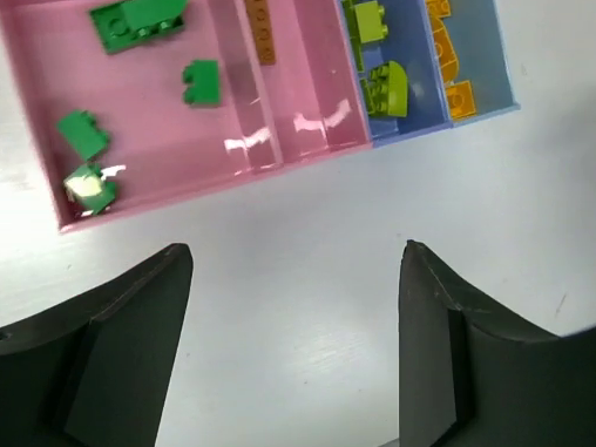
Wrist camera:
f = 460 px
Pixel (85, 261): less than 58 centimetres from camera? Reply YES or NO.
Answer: YES
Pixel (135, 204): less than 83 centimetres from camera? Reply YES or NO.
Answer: YES
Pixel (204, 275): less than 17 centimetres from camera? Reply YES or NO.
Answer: NO
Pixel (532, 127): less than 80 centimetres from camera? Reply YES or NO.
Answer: YES
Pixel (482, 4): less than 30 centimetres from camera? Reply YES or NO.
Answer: NO
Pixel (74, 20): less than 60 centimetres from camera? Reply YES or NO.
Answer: YES
